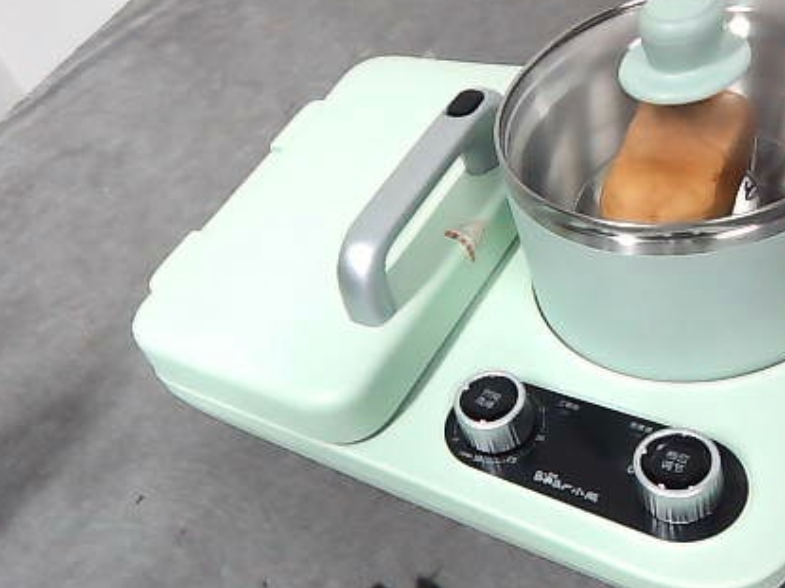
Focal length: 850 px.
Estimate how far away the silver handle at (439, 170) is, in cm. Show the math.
Physical size ≈ 13.6 cm
Edges: (346, 307), (494, 91)
Size in pixels = √((494 - 346)² + (307 - 91)²) = 262 px
Depth = focal length · physical size / size in pixels = 850 · 13.6 / 262 = 44.1 cm
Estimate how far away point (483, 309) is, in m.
0.443
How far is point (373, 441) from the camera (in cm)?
41.4
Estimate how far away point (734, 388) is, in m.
0.370
